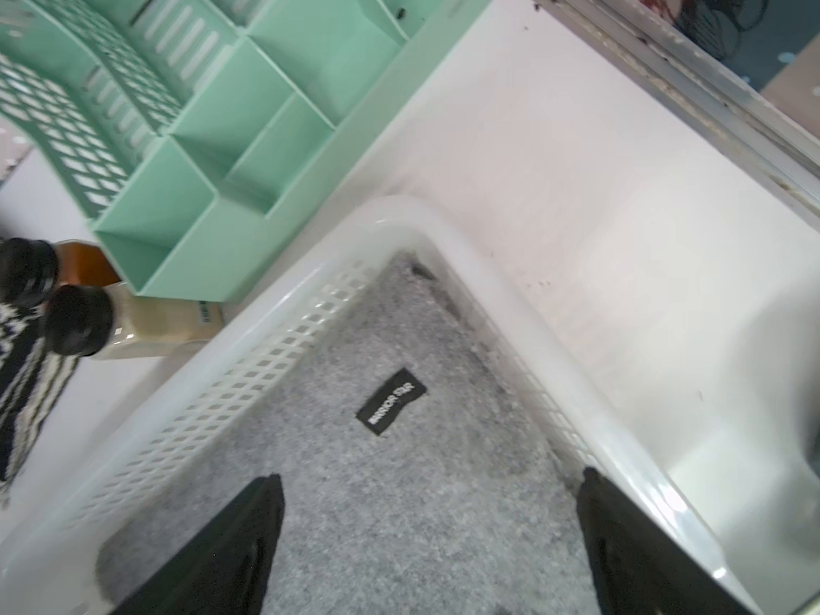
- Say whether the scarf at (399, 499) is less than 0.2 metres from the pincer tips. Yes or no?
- Yes
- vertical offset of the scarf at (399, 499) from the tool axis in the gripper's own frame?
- 0.099 metres down
